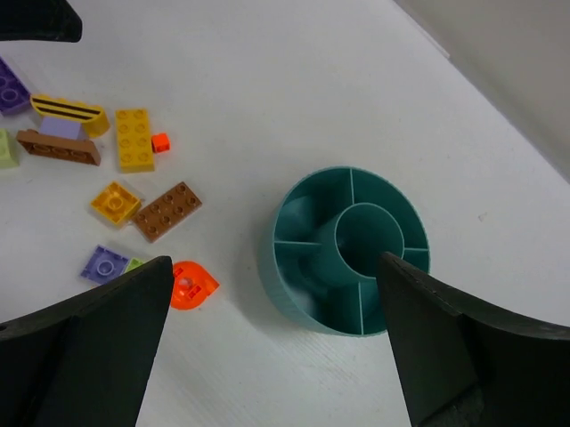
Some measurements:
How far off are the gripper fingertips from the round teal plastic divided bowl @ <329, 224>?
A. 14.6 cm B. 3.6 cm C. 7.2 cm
A.
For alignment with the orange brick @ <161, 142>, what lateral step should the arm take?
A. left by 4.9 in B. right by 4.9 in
A.
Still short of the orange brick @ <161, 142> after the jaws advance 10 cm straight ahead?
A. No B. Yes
B.
